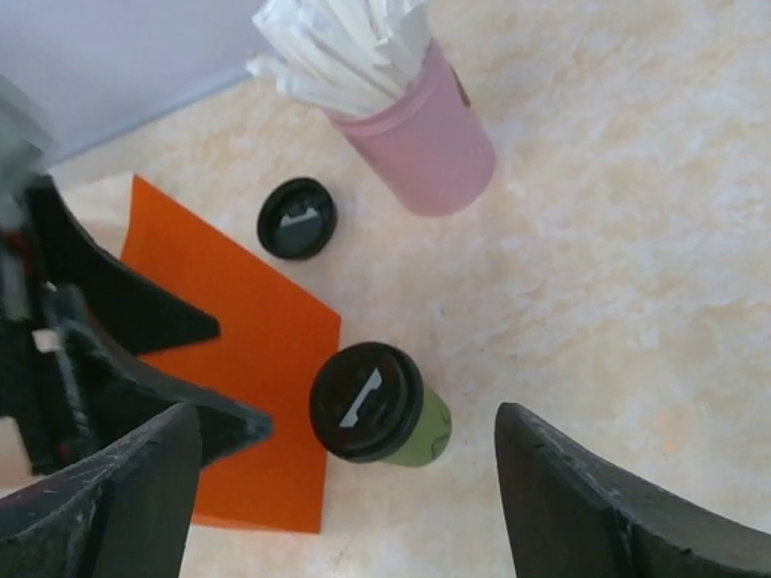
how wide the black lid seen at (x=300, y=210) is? 9.4 cm.
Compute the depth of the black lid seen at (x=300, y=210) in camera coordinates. 71.0 cm.
